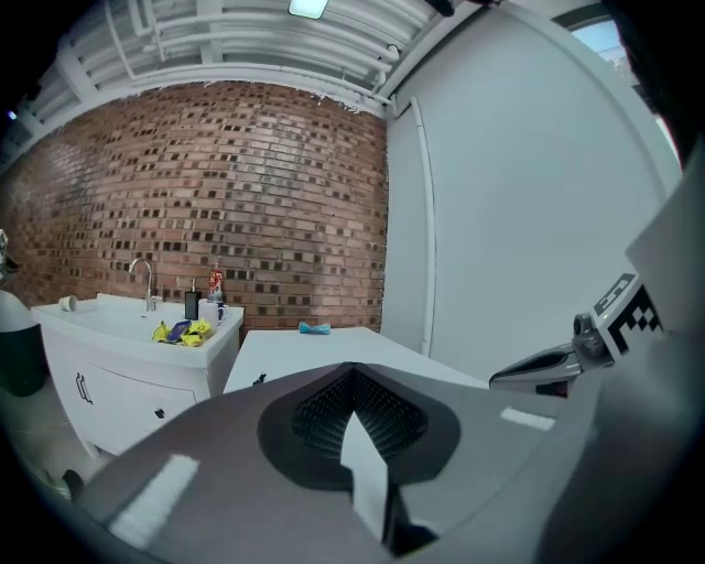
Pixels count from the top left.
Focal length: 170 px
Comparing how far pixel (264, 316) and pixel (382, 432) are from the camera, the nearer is pixel (382, 432).
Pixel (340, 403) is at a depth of 8.4 centimeters.
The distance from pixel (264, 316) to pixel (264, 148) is 100.8 centimeters.
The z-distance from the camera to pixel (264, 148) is 78.1 centimeters.
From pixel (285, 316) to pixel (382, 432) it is 88.6 centimeters.
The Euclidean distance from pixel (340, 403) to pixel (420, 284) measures 81.8 centimeters.
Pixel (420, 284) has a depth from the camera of 81.9 centimeters.
